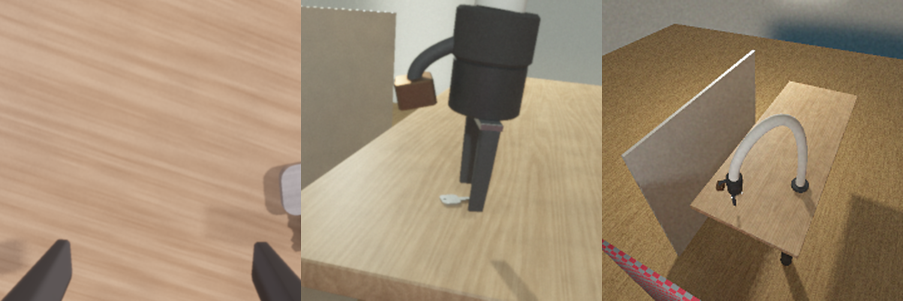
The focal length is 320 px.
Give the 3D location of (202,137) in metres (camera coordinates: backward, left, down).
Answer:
(-0.131, -0.021, -0.005)

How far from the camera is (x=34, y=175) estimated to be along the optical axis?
134mm

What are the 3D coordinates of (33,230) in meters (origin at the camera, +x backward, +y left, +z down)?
(-0.140, 0.050, 0.034)

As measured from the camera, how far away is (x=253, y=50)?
123mm

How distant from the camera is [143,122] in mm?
129

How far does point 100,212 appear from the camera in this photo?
138 mm

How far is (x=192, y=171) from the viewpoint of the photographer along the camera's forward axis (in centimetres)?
13.4

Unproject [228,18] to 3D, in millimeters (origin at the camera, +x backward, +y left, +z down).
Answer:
(-120, -29, -49)

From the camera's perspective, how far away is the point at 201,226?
14.1cm

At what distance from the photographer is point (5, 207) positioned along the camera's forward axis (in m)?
0.14

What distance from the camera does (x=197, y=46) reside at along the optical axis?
0.12m

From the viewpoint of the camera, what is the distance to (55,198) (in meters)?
0.14
